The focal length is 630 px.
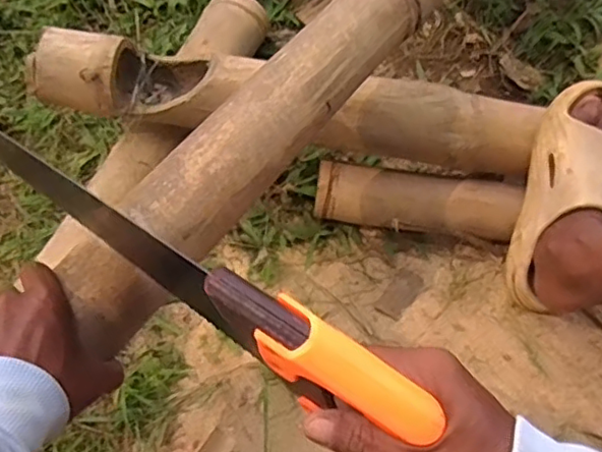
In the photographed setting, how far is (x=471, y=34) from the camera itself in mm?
894

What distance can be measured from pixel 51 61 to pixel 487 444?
58.2cm

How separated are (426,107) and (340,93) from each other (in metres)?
0.20

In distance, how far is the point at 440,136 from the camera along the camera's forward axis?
717mm

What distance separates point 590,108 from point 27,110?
701 mm

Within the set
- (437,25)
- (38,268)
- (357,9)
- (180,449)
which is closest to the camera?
(38,268)

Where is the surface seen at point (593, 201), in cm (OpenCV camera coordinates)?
(30.7, -2.6, 65.9)

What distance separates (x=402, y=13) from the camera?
58.4cm

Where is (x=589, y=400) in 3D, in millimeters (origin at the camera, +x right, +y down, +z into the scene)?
(326, 197, 707)

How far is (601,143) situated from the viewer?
66.6cm

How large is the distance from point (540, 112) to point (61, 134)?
60.2 cm

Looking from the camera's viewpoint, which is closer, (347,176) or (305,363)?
(305,363)

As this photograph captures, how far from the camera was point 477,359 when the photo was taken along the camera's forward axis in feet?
2.36

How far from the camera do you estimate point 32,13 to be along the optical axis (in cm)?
89.1

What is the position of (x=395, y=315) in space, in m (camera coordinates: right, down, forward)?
(0.112, 0.106, 0.744)

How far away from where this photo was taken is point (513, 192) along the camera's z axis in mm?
745

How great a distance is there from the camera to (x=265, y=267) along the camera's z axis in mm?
763

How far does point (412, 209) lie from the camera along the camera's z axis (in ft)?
2.45

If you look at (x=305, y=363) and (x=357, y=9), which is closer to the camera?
(x=305, y=363)

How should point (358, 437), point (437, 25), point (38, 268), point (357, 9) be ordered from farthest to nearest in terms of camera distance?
point (437, 25)
point (357, 9)
point (38, 268)
point (358, 437)

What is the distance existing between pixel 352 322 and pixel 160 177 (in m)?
0.33

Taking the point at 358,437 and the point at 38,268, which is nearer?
the point at 358,437

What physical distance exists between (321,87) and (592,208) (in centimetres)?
32.7
